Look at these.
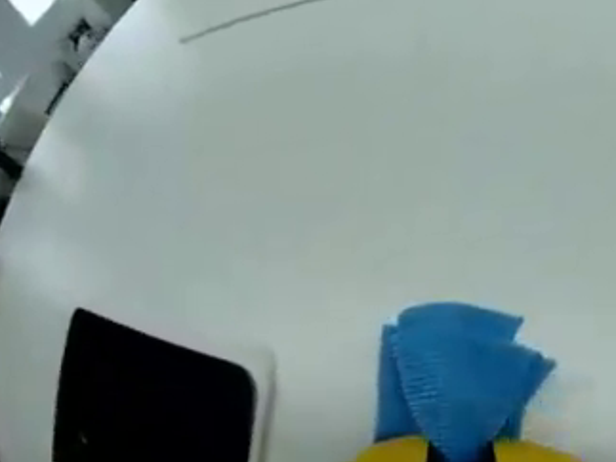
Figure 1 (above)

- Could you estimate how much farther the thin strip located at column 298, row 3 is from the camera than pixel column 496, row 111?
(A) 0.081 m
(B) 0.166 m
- B
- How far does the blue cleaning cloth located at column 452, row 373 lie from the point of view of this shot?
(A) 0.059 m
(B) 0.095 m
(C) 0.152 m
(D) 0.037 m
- B
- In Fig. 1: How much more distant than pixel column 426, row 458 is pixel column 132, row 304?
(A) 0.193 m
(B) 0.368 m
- A
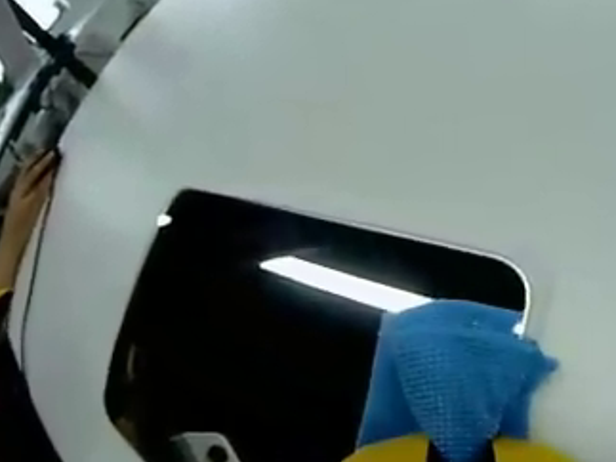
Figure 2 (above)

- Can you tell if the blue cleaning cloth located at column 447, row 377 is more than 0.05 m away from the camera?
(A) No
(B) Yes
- B
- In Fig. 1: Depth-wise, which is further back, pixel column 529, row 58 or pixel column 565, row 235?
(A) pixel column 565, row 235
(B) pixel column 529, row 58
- B
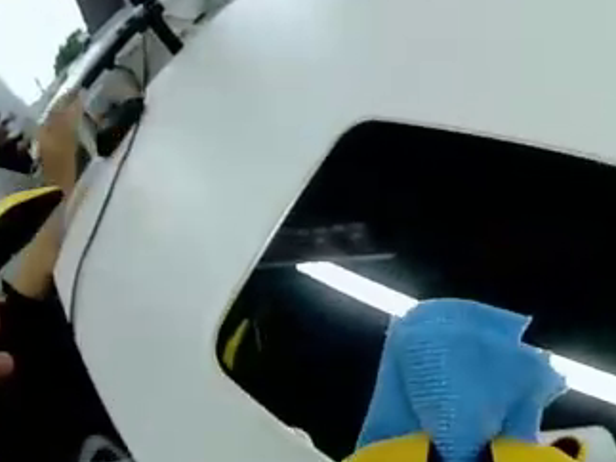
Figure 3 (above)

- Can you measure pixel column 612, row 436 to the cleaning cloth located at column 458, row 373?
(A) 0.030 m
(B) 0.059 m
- B
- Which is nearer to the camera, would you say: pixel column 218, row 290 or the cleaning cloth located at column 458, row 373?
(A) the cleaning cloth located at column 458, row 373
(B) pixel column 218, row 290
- A
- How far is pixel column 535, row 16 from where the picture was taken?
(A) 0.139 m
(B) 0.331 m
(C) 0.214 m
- C
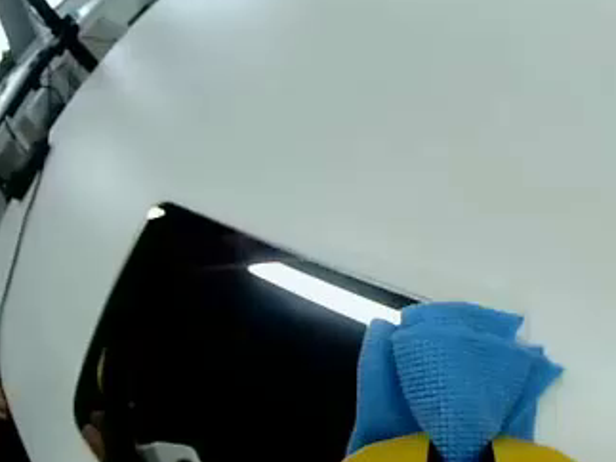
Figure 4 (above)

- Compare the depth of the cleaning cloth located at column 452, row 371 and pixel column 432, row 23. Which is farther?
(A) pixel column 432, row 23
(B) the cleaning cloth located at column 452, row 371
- A
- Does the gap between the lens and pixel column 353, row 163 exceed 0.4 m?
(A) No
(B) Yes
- A
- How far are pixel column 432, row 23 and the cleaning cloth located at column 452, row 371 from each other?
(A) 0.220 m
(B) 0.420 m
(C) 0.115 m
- A
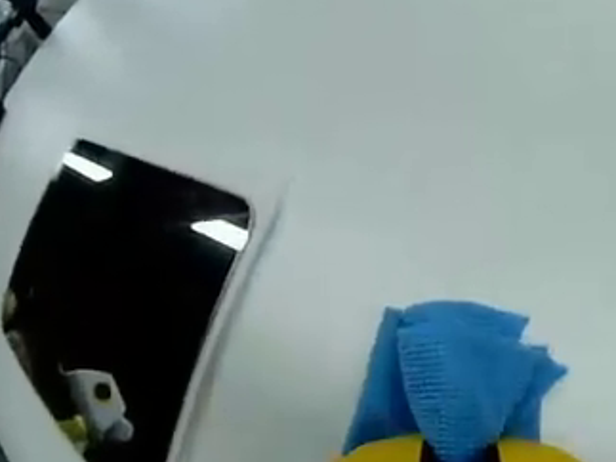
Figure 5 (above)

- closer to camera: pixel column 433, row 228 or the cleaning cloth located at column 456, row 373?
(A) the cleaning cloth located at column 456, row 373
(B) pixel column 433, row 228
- A
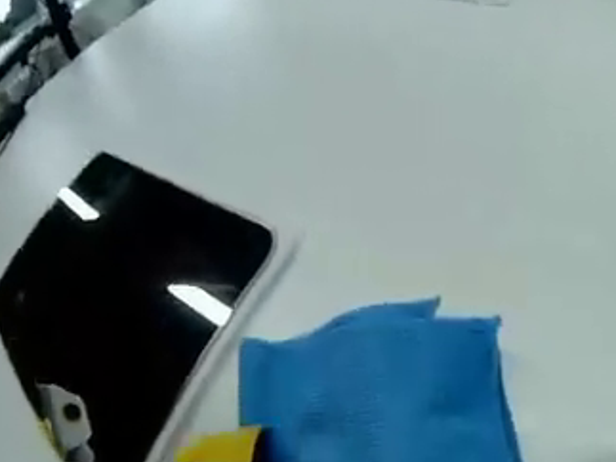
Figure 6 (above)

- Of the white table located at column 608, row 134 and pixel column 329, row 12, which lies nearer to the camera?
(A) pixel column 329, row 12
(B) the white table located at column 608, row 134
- B
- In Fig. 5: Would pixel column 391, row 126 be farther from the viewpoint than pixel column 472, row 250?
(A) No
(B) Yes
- B
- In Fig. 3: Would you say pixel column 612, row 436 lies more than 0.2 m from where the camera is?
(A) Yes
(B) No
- B
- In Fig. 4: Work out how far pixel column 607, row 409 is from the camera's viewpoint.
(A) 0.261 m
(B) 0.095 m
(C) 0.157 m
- B
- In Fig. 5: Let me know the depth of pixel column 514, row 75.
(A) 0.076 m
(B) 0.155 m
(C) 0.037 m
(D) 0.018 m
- B
